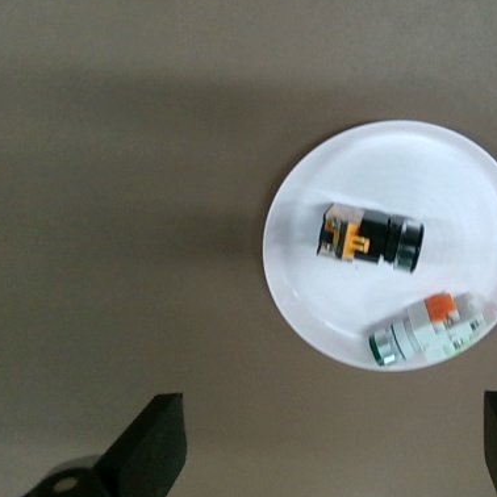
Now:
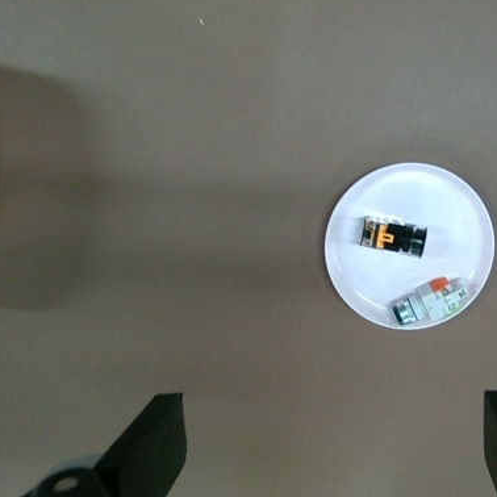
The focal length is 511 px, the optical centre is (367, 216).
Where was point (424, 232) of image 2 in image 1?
[418, 232]
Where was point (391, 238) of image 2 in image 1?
[365, 245]
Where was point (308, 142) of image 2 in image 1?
[232, 84]
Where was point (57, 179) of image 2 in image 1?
out of view
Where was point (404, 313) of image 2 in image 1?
[385, 349]
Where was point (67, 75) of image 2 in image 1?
out of view
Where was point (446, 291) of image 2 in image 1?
[450, 321]
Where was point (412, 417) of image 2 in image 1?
[396, 477]
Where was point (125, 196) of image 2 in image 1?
out of view
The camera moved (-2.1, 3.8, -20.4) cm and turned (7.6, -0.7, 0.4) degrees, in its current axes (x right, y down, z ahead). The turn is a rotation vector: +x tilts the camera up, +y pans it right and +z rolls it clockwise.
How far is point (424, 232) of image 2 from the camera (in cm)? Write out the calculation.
In image 1: (418, 232)
Lens distortion: small
Without the rotation = (418, 232) rotated by (-7.6, 0.7, -0.4) degrees = (425, 300)
Disparity in y = 300 - 232 = 68 px
Pixels from centre = 300 - 216 = 84 px
Depth = (focal length × move down - pixels from centre × move ahead) / disparity = (511 × 3.8 - 84 × (-20.4)) / 68 = (1941.8 - (-1713.6)) / 68 = 3655.4 / 68 = 53.8 cm
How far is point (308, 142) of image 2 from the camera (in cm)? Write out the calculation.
In image 1: (232, 84)
Lens distortion: small
Without the rotation = (232, 84) rotated by (-7.6, 0.7, -0.4) degrees = (241, 155)
Disparity in x = 241 - 308 = -67 px
Pixels from centre = 241 - 367 = -126 px
Depth = (focal length × move right - pixels from centre × move ahead) / disparity = (511 × (-2.1) - (-126) × (-20.4)) / (-67) = (-1073.1 - 2570.4) / (-67) = -3643.5 / (-67) = 54.4 cm
